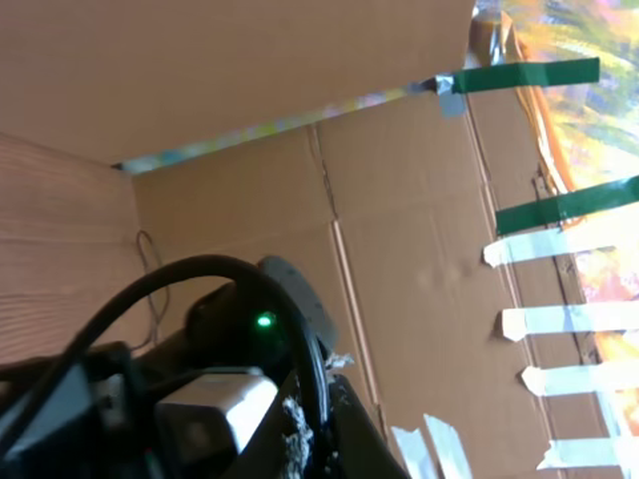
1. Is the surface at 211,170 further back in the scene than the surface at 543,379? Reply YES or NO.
YES
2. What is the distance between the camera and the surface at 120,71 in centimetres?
Somewhere near 58.8 cm.
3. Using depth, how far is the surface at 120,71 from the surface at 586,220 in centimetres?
roughly 82.2 cm
